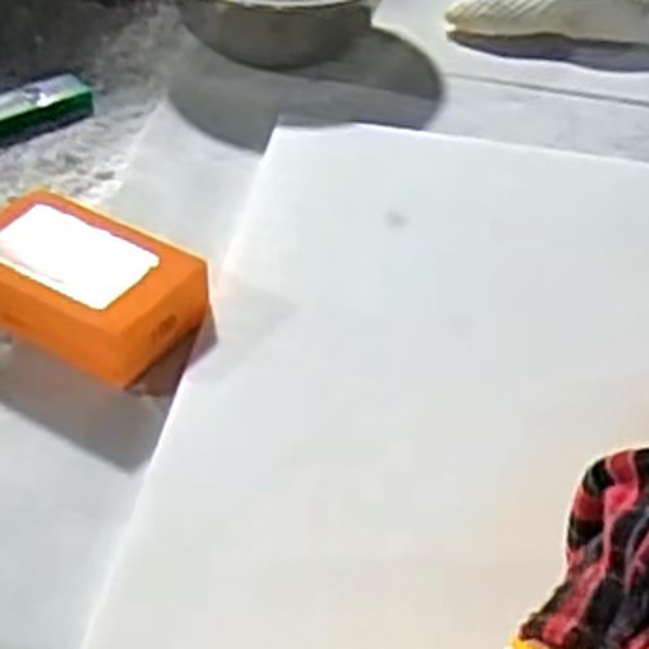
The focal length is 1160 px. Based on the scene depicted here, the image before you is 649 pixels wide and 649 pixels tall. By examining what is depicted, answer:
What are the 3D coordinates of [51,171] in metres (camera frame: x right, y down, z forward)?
(-0.140, -0.078, 0.601)

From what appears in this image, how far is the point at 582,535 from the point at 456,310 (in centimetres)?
17.4

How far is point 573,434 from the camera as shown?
1.486 ft

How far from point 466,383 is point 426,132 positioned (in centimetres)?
18.1

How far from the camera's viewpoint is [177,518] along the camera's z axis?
417mm

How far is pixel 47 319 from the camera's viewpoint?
1.535 ft

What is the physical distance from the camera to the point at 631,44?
68.9 cm

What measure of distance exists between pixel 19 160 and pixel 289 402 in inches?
9.24

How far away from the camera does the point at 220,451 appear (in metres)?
0.44

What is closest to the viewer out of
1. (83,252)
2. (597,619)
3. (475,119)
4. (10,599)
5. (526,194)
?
(597,619)

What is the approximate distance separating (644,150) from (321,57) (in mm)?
195

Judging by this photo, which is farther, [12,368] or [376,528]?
[12,368]

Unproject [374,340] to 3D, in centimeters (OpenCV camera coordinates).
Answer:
(2.1, 0.7, 49.1)

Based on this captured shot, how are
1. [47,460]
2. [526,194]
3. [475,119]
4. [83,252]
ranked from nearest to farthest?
[47,460] < [83,252] < [526,194] < [475,119]

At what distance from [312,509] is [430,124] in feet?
0.89

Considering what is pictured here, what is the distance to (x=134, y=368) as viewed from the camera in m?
0.47

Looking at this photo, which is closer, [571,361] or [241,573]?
[241,573]

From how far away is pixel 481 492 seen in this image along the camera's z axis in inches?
17.08

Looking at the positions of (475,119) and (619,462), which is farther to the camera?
(475,119)

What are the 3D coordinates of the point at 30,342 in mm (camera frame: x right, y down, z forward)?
(-121, 7, 482)

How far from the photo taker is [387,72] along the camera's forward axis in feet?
2.21

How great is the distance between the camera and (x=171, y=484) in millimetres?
429

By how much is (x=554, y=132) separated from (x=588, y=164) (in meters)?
0.04
